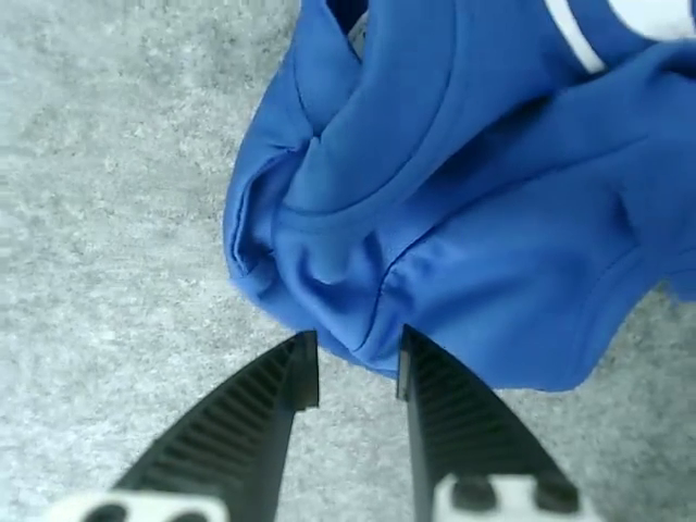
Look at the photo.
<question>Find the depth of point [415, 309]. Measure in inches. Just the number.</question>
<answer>6.5</answer>
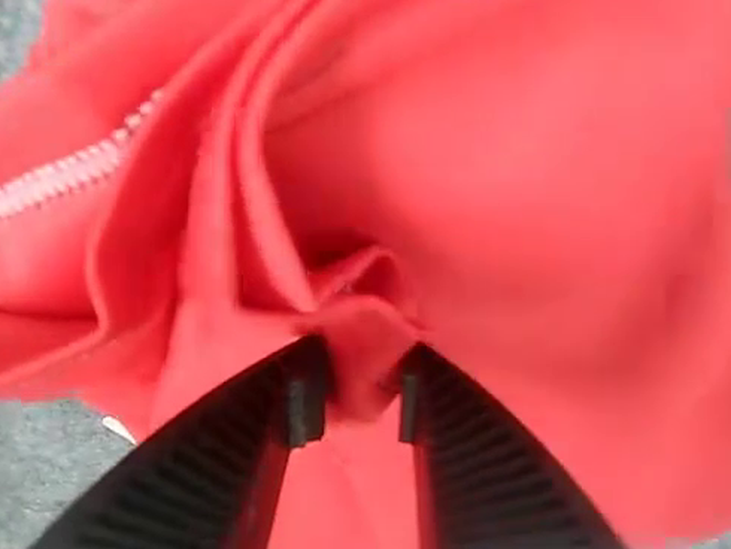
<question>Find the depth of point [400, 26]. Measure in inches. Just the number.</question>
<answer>4.5</answer>
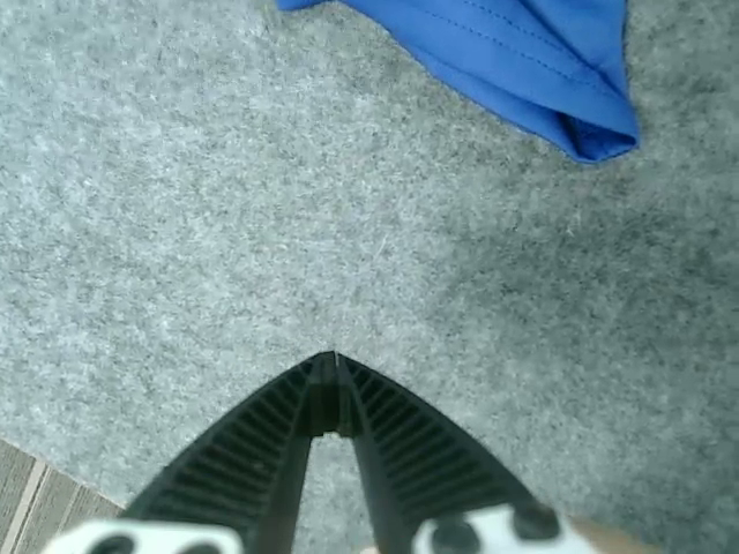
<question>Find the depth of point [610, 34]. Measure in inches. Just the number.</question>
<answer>6.4</answer>
